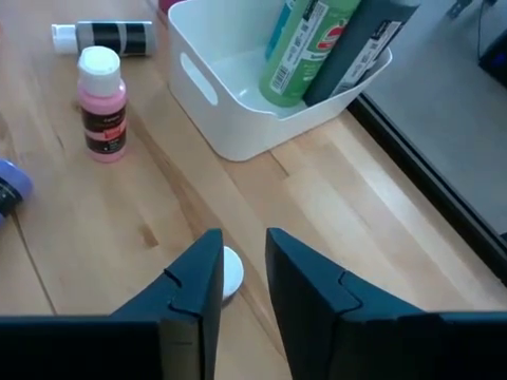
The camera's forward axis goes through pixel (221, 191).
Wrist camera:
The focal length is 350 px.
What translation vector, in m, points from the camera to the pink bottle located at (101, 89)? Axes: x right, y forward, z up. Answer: (-0.078, 0.230, 0.065)
